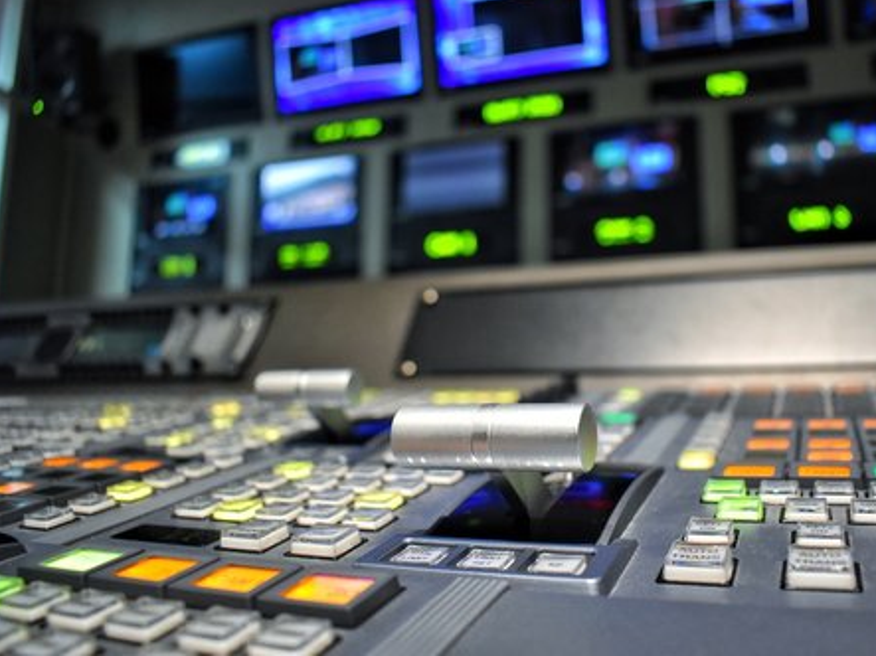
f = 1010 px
Tell me: the illuminated button at (145, 621) or the green button at (84, 560), which is nearer the camera?
=> the illuminated button
